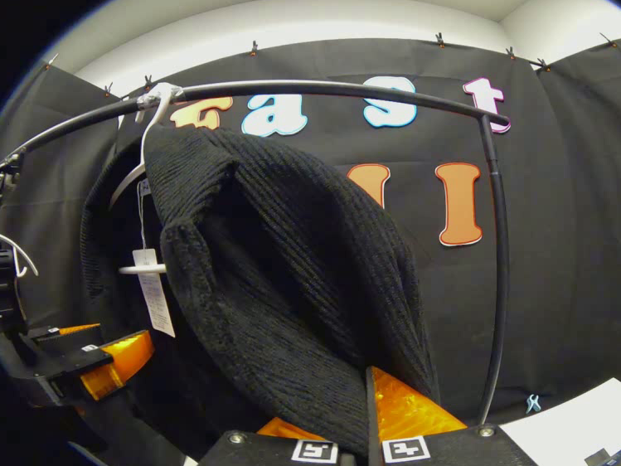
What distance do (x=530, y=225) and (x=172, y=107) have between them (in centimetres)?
163.4

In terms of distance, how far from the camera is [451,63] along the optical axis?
0.79 metres

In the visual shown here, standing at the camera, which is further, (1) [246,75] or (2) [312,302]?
(1) [246,75]

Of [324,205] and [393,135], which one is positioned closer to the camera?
[324,205]

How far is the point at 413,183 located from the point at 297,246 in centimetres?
80.5

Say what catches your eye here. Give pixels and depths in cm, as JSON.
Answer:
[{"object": "black curved rail", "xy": [335, 90], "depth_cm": 25.7}]

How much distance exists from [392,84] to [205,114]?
2.489 ft

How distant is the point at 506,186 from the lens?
0.77m

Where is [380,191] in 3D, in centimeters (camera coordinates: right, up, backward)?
(22.8, 15.6, -84.4)

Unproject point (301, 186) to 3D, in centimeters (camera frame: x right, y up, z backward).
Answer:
(-0.5, 2.6, -13.2)

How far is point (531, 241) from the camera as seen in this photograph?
75.5cm

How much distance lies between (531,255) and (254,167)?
1086mm

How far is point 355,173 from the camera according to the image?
2.789ft

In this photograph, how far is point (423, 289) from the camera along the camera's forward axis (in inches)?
33.17

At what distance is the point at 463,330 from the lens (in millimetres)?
823

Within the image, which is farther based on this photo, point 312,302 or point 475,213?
point 475,213

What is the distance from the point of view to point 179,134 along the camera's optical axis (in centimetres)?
16.0

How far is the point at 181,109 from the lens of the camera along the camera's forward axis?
95.6 centimetres
